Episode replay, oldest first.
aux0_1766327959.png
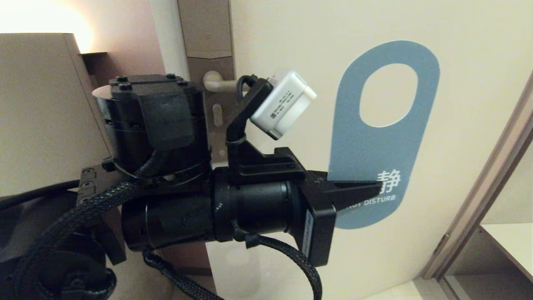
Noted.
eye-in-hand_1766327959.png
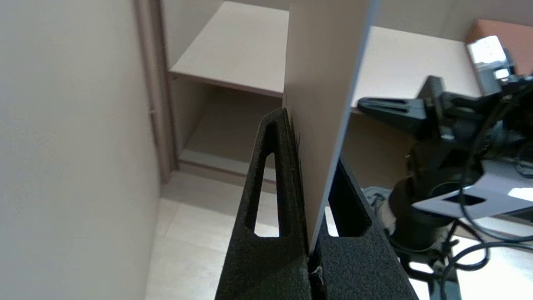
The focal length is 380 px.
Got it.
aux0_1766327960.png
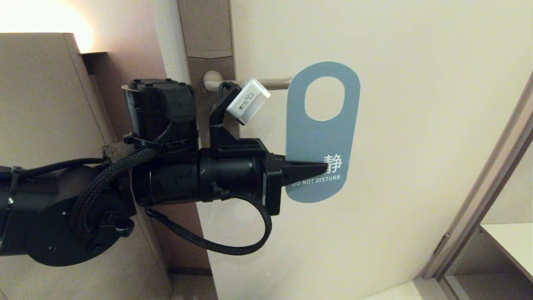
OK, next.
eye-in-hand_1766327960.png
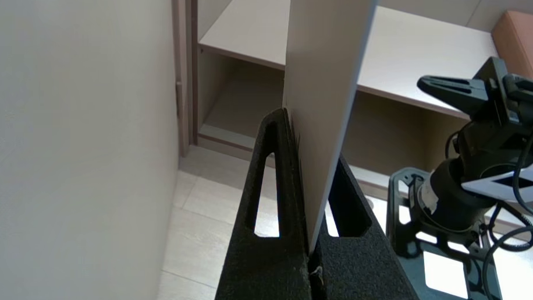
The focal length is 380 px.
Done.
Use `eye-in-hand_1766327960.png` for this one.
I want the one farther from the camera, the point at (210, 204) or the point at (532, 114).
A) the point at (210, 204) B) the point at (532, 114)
A)
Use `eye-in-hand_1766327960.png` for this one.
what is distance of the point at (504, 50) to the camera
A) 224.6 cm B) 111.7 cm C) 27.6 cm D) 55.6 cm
B)
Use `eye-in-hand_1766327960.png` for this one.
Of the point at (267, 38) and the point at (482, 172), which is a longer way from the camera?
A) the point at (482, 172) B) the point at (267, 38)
B)
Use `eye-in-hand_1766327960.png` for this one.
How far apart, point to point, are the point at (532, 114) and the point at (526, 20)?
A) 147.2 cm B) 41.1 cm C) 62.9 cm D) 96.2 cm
D)
